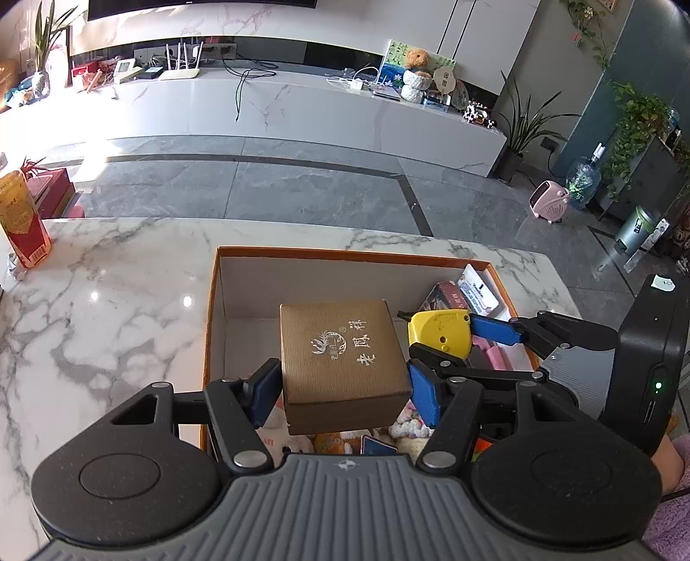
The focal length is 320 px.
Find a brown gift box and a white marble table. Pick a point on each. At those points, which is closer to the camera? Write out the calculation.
Brown gift box: at (340, 358), depth ≈ 13.6 cm
White marble table: at (108, 293), depth ≈ 33.3 cm
Depths: 13.6 < 33.3
Answer: brown gift box
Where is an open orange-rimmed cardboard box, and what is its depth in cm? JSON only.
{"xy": [345, 256], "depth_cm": 30.4}
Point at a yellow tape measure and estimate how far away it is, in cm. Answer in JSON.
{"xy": [439, 332], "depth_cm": 25.8}
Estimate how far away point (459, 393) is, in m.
0.091
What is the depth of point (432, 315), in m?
0.262
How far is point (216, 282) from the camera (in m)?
0.264
